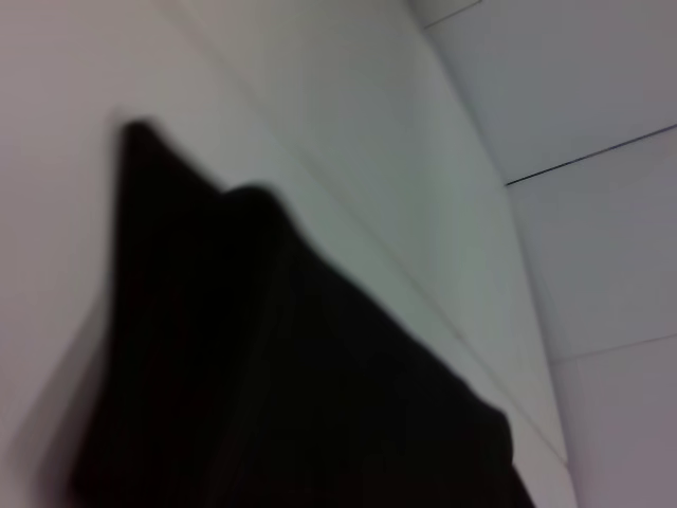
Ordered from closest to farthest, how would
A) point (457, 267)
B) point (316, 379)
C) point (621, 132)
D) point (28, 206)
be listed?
point (28, 206)
point (316, 379)
point (457, 267)
point (621, 132)

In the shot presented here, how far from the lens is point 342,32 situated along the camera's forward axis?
0.559m

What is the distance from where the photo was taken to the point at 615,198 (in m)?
1.093

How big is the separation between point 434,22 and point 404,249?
21.37 inches

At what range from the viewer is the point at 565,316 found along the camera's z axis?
104.9cm

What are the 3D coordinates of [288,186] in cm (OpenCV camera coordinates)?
(-2.5, -4.1, 37.7)

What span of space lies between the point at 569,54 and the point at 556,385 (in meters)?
0.513

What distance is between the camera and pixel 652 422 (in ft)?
3.009

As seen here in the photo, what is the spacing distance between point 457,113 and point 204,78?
2.249 feet

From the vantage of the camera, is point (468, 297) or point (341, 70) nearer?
point (341, 70)

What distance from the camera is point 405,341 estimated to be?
1.520 feet

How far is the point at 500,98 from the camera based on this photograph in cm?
106.7

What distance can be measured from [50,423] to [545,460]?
2.441 ft

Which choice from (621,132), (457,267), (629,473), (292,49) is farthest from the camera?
(621,132)

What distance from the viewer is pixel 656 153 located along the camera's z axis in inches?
42.95

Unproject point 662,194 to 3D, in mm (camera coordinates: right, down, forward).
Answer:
(537, -102, 1055)

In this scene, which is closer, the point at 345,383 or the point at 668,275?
the point at 345,383

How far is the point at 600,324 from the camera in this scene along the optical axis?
1.015m

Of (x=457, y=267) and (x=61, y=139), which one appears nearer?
(x=61, y=139)

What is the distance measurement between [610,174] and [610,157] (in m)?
0.035

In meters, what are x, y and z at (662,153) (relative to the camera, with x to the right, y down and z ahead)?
(0.552, -0.172, 1.084)

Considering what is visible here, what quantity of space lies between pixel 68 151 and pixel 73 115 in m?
0.016

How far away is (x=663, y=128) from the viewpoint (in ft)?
3.613
